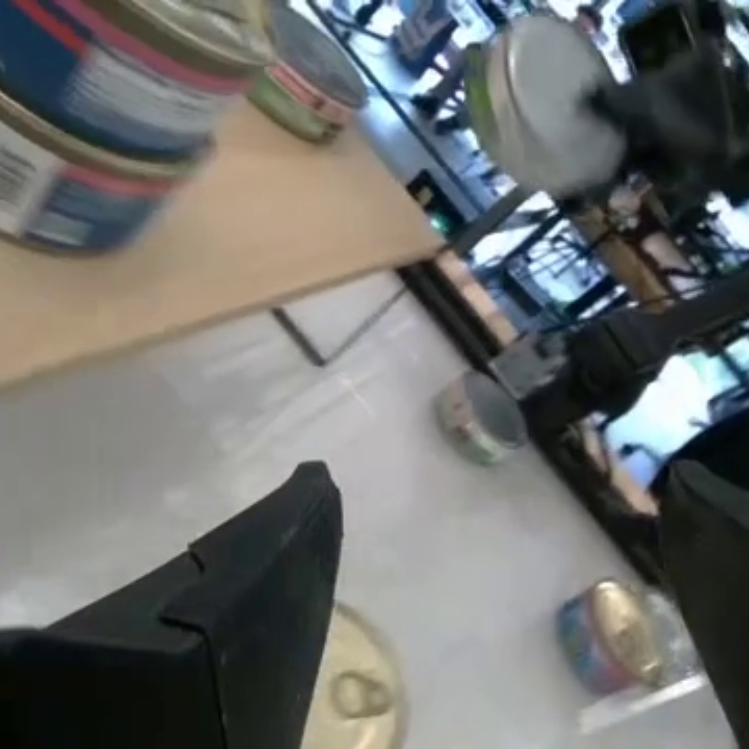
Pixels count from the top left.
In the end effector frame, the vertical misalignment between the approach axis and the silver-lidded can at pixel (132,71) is 7.1 centimeters up.
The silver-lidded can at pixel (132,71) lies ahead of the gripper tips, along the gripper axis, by 8.6 centimeters.
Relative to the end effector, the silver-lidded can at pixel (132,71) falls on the left.
